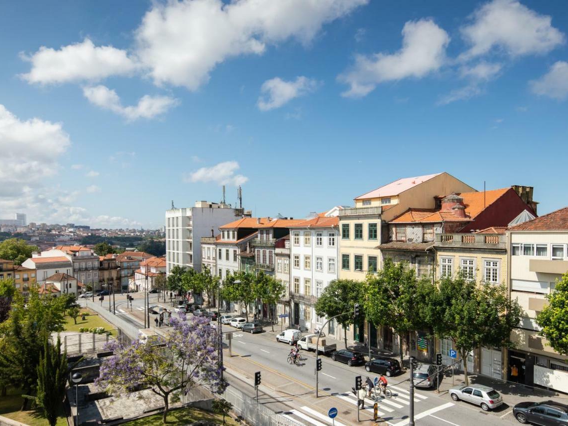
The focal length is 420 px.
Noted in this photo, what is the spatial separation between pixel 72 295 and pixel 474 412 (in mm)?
60922

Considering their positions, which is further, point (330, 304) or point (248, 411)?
point (330, 304)

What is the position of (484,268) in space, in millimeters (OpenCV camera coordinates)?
(16306, 4556, 33804)

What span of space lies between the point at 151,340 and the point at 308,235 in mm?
28861

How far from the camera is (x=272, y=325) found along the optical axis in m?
55.6

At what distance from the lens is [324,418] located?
89.7 feet

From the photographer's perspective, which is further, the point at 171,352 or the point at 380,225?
the point at 380,225

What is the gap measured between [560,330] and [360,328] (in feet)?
72.8

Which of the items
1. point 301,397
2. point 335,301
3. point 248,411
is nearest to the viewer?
point 248,411

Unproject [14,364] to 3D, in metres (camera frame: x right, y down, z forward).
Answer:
(-19.03, 10.69, 29.51)

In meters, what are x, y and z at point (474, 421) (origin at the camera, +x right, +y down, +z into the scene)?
(11.98, 13.15, 26.21)

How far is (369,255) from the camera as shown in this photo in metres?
44.5

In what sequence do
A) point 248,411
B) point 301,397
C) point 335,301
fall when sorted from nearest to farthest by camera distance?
1. point 248,411
2. point 301,397
3. point 335,301

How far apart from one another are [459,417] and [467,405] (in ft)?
8.16

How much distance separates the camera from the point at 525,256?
1231 inches

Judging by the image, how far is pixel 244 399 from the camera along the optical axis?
25.9 m

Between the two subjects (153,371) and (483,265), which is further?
(483,265)

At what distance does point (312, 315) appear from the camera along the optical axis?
52.2m

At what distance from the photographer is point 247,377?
35914 mm

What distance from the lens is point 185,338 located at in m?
25.9

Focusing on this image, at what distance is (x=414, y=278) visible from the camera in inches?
1434

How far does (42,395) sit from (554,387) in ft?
114

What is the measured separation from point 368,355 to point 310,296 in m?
13.0
